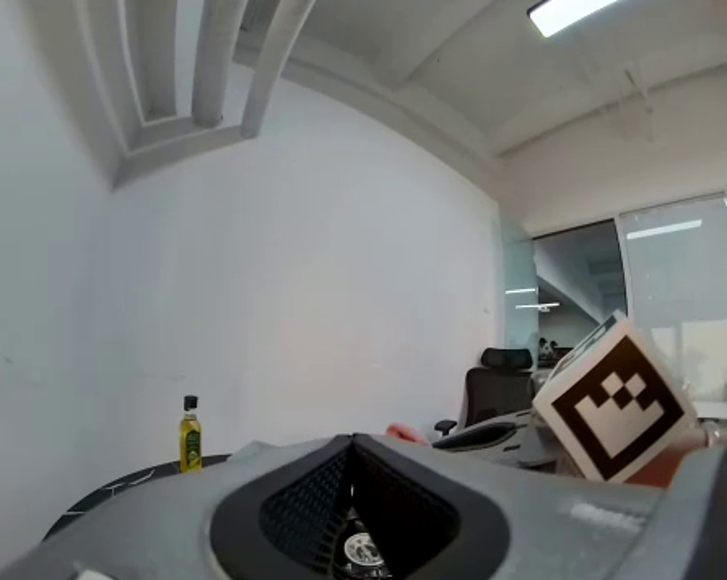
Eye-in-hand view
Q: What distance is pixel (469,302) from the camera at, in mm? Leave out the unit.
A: 1760
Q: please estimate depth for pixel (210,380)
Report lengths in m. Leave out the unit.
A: 0.825
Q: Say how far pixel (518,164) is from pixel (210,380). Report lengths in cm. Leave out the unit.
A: 372.8
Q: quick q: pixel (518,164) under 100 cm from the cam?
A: Nope
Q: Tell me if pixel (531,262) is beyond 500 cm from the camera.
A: Nope
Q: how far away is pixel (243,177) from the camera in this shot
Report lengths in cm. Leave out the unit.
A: 102.1
